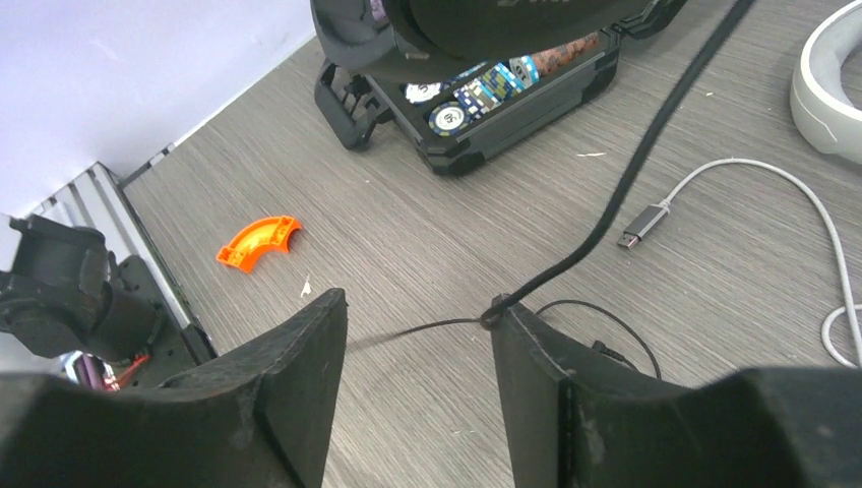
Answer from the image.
> If you stood beside the camera facing the same way as the lens, which side is the USB plug on, left or right?
Right.
> If a push sent the white padded headset sliding toward the USB plug, which direction would it head from the camera's viewpoint, left or right?
Left.
> If this picture were projected onto a screen, which side would the white padded headset be on for the audience in front: right or left?
Right.
> If a level laser beam moves downward across the image from its top, which of the USB plug or the white padded headset does it cross first?
The white padded headset.
> If you pan a magnifier upward starting at the photo's bottom edge, which of the white padded headset or the USB plug does it pass over first?
The USB plug.
